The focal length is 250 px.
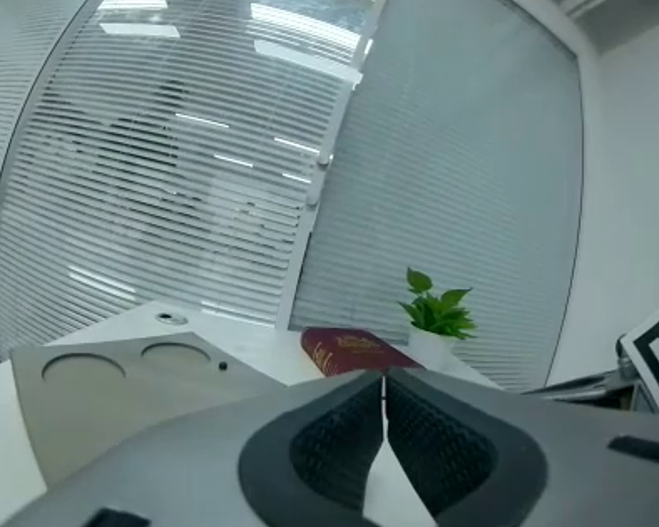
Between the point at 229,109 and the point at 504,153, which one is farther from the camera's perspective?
the point at 504,153

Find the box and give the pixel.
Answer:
[121,392]

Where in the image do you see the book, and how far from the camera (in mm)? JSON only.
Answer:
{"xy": [352, 352], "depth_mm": 448}

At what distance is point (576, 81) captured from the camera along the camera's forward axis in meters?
0.733

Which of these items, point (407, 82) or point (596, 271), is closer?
point (407, 82)

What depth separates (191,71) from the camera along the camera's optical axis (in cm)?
57.4

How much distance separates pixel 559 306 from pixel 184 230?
1.339 m

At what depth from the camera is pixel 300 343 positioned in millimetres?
567

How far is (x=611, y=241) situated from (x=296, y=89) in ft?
4.451

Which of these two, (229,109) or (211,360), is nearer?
(211,360)

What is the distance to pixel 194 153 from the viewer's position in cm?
59.5

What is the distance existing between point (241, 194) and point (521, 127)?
0.990 m

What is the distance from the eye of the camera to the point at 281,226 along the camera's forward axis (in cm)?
63.1

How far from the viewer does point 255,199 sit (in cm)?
62.0

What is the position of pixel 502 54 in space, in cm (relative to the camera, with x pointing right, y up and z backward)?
(65.8, 85.9, -67.1)

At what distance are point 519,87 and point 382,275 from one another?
0.947 metres

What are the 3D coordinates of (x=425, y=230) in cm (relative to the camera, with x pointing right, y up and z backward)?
(27.2, 9.6, -67.9)

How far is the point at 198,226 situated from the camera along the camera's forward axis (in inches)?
23.95

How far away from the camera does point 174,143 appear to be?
0.587 metres
